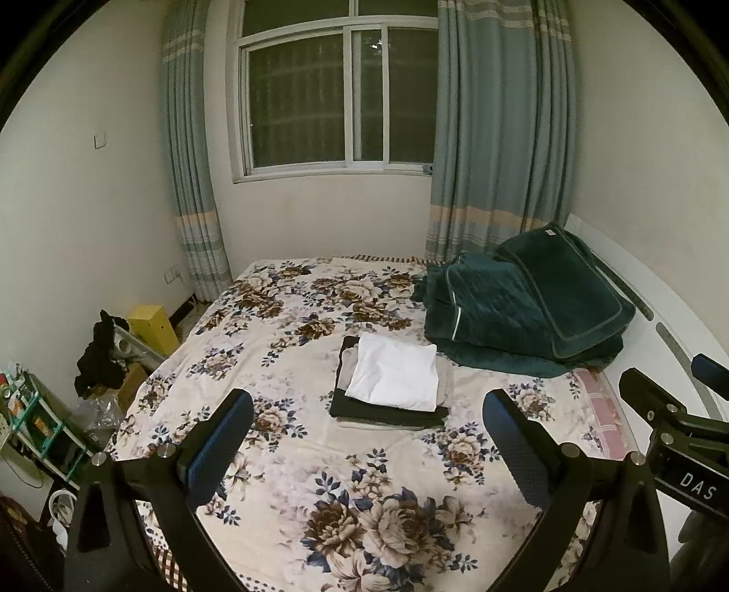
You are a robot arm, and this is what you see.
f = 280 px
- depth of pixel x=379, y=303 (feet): 4.0
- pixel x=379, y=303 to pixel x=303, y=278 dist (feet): 1.4
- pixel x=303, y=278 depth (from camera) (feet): 4.6
